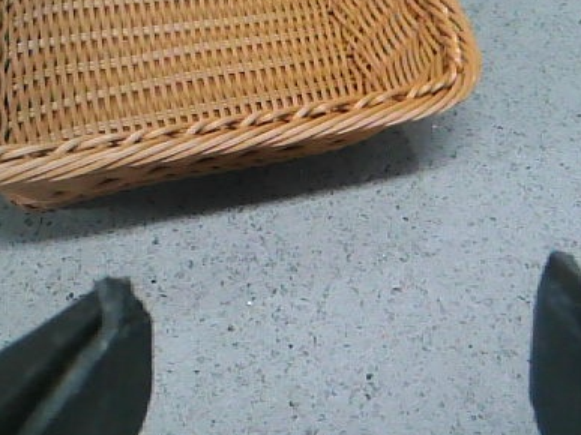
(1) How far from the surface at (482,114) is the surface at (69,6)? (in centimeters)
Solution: Approx. 22.4 cm
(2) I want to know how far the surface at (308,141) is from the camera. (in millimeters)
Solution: Approx. 319 mm
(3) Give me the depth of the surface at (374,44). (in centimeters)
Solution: Approx. 36.5 cm
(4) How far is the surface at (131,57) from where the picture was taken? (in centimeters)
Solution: Approx. 37.7 cm
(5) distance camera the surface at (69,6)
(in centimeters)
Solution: Approx. 39.6 cm
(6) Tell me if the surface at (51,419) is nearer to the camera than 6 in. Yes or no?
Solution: Yes
